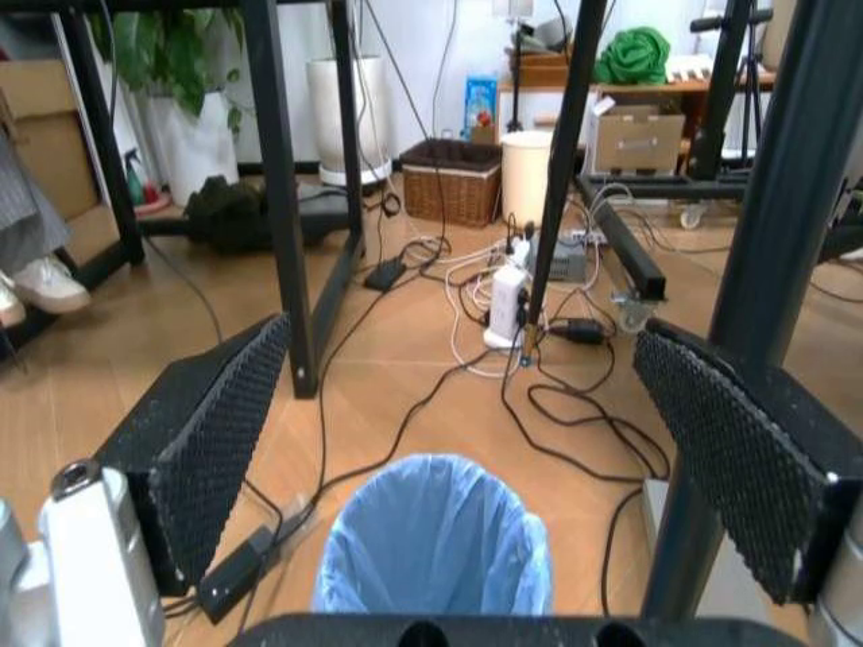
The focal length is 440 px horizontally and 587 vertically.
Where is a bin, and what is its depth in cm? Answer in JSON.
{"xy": [434, 541], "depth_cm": 56.3}
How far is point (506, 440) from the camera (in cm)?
93.6
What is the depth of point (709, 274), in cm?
149.6
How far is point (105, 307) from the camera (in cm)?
144.1
